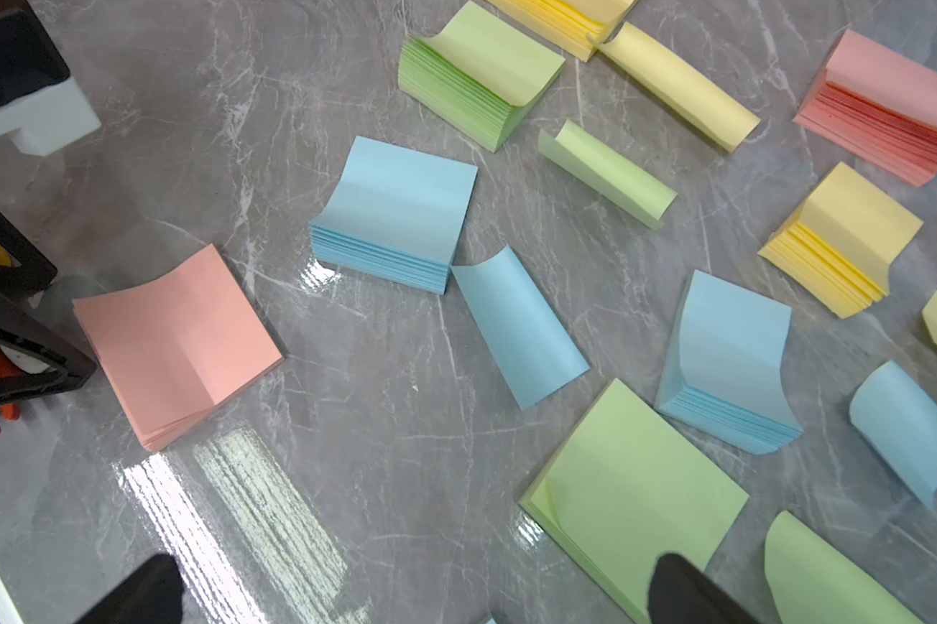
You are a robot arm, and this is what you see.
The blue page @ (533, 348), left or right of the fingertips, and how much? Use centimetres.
It comes to 6.0 cm to the right.

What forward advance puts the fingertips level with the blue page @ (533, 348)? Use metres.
0.157 m in the pointing direction.

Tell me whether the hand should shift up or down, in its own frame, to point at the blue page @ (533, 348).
Shift down.

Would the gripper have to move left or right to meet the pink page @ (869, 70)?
Right for the pink page @ (869, 70).

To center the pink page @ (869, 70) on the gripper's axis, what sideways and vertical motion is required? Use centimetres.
You'd move 28.3 cm to the right and 7.5 cm up.

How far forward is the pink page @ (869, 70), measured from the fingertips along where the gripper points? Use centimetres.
27.2 cm.

